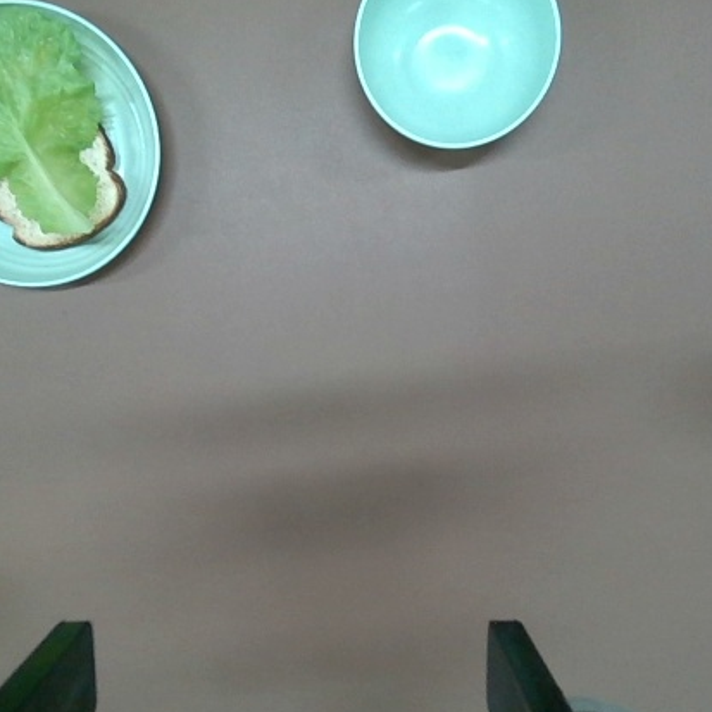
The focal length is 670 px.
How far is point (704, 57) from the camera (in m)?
0.480
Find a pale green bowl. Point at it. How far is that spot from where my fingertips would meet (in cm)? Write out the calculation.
Where the fingertips would meet: pixel (292, 635), depth ≈ 16.4 cm
Pale green bowl: pixel (457, 38), depth ≈ 47.3 cm
Ahead = object depth - fingertip depth = 47.3 - 16.4 = 30.9 cm
Right of the fingertips ≈ 9.8 cm
Down from the fingertips ≈ -30.8 cm
Straight-line distance = sqrt(ahead^2 + right^2 + down^2) = sqrt(30.9^2 + 9.8^2 + (-30.8)^2) = 44.7 cm
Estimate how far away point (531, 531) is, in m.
0.548
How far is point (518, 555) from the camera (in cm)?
55.2
